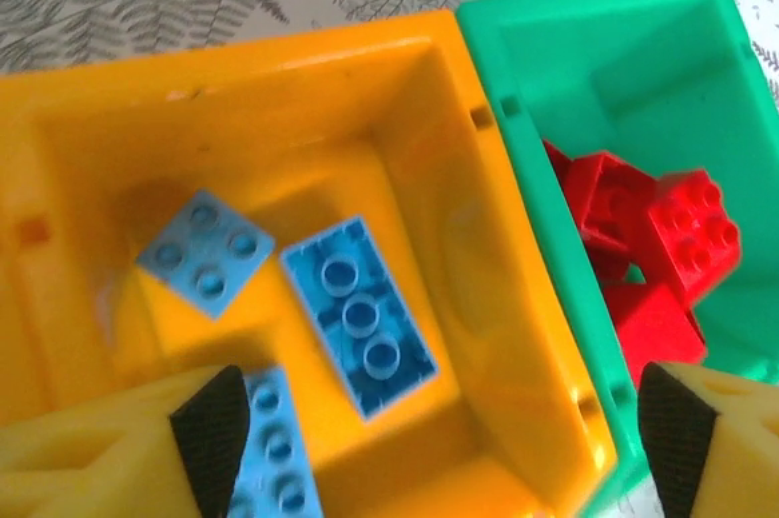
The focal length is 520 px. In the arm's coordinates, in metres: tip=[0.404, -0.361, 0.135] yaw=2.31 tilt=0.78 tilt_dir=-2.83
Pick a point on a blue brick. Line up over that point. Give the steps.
Blue brick: at (349, 291)
Where the gripper would land: (341, 360)
Offset right in the image ≈ 0.002 m
Offset up in the image ≈ 0.023 m
Image right, in the arm's axes = (cos(yaw), sin(yaw)) = (cos(2.31), sin(2.31)) = (-0.674, 0.739)
Image up, in the arm's axes = (-sin(yaw), cos(yaw)) = (-0.739, -0.674)
Move = offset right * image right + offset up * image up = 0.002 * (-0.674, 0.739) + 0.023 * (-0.739, -0.674) = (-0.018, -0.014) m
Target = tip + move = (0.404, -0.361) + (-0.018, -0.014) = (0.386, -0.375) m
Distance to move = sqrt((-0.018)^2 + (-0.014)^2) = 0.023 m
Already lined up (within 0.02 m)? 0.023 >= 0.02, so no
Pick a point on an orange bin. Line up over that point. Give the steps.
Orange bin: at (316, 130)
Where the gripper would land: (341, 360)
Offset right in the image ≈ -0.011 m
Offset up in the image ≈ 0.083 m
Image right, in the arm's axes = (cos(yaw), sin(yaw)) = (cos(2.31), sin(2.31)) = (-0.674, 0.739)
Image up, in the arm's axes = (-sin(yaw), cos(yaw)) = (-0.739, -0.674)
Move = offset right * image right + offset up * image up = -0.011 * (-0.674, 0.739) + 0.083 * (-0.739, -0.674) = (-0.054, -0.064) m
Target = tip + move = (0.404, -0.361) + (-0.054, -0.064) = (0.350, -0.425) m
Distance to move = sqrt((-0.054)^2 + (-0.064)^2) = 0.084 m
Already lined up (within 0.02 m)? 0.084 >= 0.02, so no
